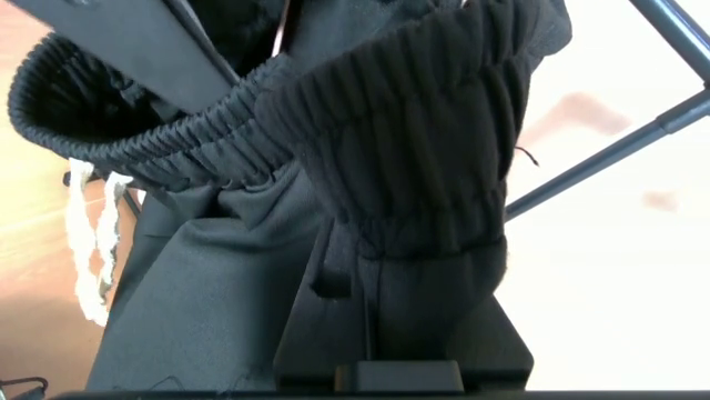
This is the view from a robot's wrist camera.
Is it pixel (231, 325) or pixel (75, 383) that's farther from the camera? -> Pixel (75, 383)
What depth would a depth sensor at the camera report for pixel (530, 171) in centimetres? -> ~68.1 centimetres
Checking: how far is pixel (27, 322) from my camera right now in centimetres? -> ~85.5 centimetres
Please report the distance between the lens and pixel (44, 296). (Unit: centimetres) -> ~89.8 centimetres
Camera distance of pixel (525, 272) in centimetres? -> ~77.5 centimetres
